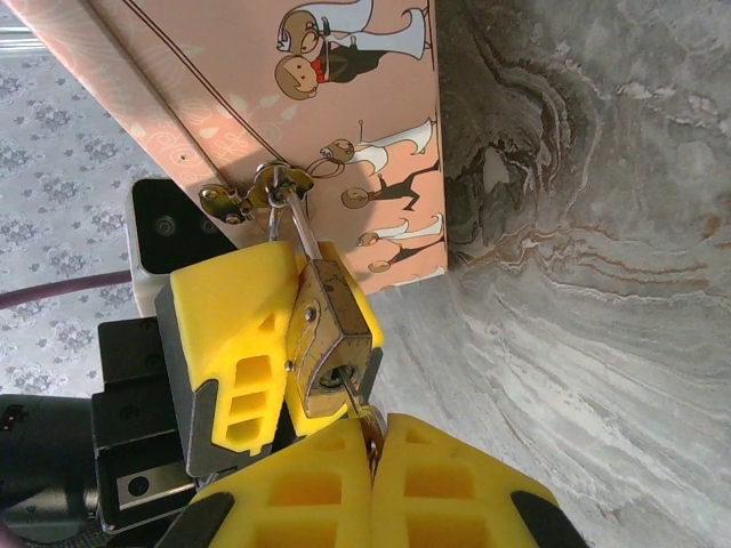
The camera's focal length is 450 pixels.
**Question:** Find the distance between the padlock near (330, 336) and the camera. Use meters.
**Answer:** 0.095 m.

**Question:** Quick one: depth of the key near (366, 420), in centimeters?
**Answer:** 8.7 cm.

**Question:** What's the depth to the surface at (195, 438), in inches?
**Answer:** 4.4 in.

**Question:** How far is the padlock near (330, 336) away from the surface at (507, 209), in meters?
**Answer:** 0.109 m.

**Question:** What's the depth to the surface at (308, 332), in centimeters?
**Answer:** 10.2 cm.

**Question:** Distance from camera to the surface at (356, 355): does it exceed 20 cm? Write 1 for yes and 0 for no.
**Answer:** 0

